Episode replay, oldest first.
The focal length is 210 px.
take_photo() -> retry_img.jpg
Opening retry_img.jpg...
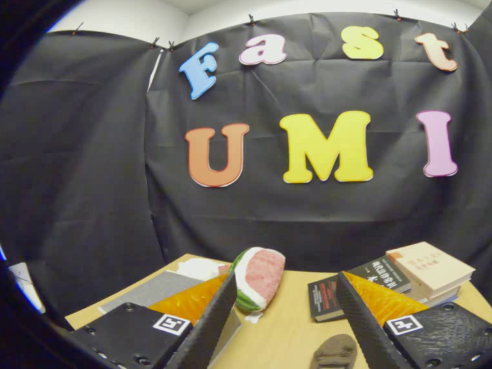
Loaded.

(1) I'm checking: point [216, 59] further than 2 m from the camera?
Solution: no
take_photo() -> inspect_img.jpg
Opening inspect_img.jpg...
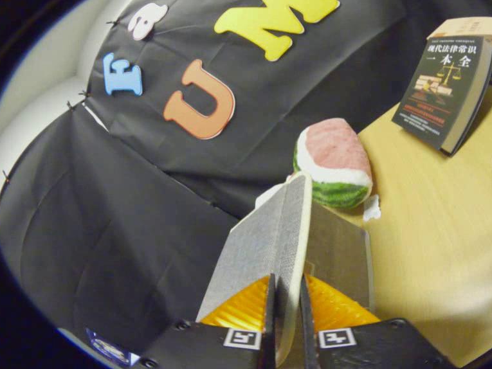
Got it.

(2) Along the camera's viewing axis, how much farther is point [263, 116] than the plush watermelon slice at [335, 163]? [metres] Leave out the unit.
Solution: 0.39
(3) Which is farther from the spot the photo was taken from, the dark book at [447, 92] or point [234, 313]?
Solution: dark book at [447, 92]
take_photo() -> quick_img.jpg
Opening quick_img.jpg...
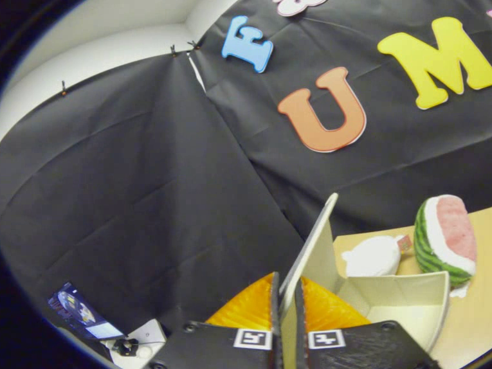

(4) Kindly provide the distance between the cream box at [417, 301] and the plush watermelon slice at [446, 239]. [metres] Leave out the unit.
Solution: 0.16
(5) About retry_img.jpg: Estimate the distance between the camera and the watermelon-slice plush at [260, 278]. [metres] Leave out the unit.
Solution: 0.52
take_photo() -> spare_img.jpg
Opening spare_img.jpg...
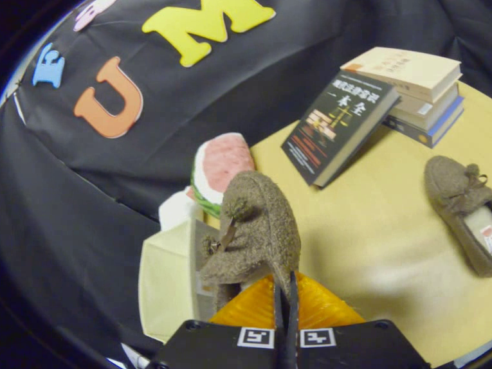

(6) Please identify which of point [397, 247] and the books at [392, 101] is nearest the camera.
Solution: point [397, 247]
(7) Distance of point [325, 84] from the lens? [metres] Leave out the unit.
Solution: 0.61
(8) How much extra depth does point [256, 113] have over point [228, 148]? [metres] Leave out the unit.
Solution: 0.17
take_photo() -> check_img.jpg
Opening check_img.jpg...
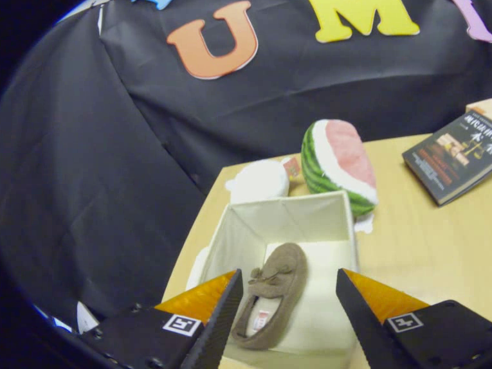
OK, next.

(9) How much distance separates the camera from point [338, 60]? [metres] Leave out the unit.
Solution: 0.49
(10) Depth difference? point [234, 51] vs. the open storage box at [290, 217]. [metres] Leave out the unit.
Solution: 0.24
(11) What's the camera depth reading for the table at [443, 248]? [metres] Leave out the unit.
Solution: 0.22
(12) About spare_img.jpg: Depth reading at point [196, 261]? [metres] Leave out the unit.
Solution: 0.30
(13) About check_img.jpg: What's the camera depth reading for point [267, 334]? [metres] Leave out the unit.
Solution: 0.23
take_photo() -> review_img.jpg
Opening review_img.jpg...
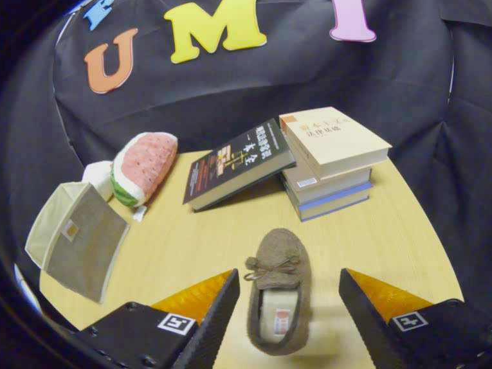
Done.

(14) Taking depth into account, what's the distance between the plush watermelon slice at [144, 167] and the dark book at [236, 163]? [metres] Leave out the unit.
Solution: 0.27
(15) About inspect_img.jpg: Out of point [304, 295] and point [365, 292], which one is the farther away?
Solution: point [365, 292]
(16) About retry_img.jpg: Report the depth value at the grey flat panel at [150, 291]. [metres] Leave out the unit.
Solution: 0.38
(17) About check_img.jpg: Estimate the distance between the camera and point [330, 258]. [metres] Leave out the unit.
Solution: 0.33
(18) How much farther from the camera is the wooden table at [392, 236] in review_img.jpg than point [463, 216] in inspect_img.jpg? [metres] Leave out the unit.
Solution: 0.15
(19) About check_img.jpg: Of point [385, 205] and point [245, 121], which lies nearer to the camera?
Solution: point [385, 205]
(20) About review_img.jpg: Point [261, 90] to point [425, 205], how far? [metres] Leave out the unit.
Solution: 0.96
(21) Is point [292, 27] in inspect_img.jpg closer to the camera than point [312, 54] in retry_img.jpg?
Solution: yes
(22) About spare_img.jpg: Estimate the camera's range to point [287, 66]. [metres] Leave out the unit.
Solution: 0.57
